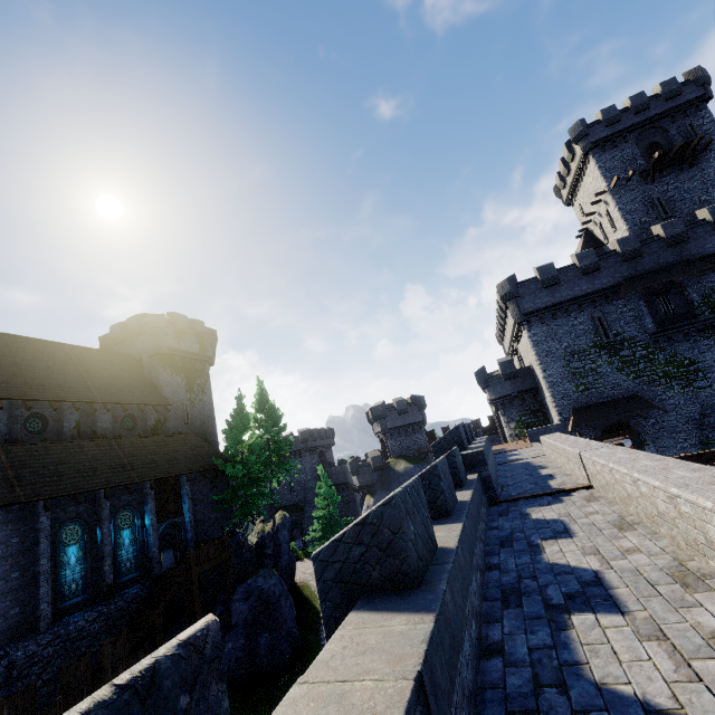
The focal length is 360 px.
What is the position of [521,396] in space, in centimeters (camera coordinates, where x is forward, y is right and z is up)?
(3397, 1555, -366)

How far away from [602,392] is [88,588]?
3586cm

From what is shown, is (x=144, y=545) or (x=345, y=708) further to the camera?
(x=144, y=545)

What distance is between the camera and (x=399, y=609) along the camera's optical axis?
3.42 meters

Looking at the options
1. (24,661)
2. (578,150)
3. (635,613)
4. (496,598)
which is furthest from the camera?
(578,150)

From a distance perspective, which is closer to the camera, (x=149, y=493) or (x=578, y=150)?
(x=149, y=493)

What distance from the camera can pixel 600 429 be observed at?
27.4 m

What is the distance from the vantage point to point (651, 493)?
19.7 feet

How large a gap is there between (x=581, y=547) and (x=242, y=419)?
2626 centimetres

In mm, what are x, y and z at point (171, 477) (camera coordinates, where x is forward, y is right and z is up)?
(25656, -13349, -8619)

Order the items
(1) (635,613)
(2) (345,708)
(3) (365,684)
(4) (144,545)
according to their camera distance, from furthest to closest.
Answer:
1. (4) (144,545)
2. (1) (635,613)
3. (3) (365,684)
4. (2) (345,708)

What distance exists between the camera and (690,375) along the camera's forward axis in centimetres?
2611

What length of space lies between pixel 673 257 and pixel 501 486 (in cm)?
2618

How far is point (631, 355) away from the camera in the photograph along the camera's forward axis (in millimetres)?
27578

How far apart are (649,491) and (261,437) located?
30613 millimetres

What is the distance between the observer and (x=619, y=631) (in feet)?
13.1

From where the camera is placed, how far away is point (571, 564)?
594 cm

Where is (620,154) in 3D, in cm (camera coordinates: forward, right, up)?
(3516, 2587, 1994)

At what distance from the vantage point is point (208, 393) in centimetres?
3584

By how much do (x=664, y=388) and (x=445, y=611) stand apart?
3190 cm

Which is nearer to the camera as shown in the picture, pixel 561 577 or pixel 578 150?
pixel 561 577

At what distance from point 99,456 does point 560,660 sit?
26.2m

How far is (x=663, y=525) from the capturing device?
5977mm
